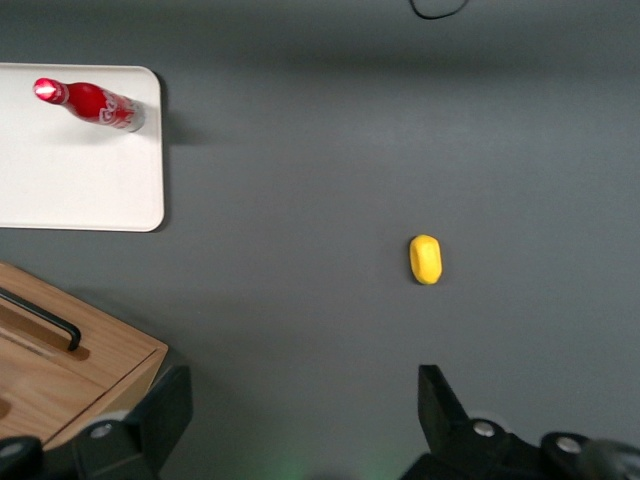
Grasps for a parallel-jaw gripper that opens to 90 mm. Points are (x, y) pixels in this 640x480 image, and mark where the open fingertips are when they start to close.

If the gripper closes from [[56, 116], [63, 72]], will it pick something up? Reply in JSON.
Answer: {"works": true}

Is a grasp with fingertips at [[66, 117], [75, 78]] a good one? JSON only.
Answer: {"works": true}

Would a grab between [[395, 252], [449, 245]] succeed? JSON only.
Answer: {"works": true}

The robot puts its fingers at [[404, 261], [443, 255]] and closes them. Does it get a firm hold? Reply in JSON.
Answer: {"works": true}

